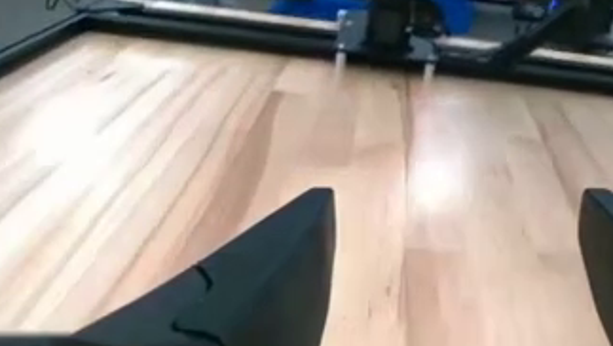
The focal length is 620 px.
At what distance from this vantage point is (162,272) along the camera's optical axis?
37.8 centimetres

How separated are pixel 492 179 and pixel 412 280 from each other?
168mm

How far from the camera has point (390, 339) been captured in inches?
13.29

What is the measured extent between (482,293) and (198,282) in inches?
12.92

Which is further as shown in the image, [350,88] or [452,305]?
[350,88]

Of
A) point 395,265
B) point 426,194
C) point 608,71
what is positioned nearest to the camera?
point 395,265

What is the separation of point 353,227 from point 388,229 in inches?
0.94

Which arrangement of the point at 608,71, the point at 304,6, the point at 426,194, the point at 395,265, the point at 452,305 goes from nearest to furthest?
the point at 452,305
the point at 395,265
the point at 426,194
the point at 608,71
the point at 304,6

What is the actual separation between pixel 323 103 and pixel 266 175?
16.6cm

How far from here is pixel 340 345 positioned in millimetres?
334

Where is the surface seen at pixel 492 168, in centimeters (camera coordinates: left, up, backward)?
(-16.5, 0.3, -52.8)

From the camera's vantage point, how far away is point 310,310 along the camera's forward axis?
0.305ft

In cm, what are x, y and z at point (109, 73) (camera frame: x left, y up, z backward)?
(19.8, 10.3, -65.9)

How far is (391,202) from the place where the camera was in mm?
463

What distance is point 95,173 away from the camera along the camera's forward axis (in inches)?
18.63

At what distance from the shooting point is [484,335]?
13.50 inches

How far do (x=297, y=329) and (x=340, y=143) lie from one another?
465mm

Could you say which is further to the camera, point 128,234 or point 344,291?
point 128,234

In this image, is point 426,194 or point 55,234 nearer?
point 55,234

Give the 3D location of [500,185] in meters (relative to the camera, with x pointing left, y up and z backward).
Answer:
(-0.162, -0.011, -0.500)

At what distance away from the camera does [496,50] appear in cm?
73.1

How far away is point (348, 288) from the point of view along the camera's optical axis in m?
0.374

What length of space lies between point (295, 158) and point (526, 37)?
36.9 centimetres
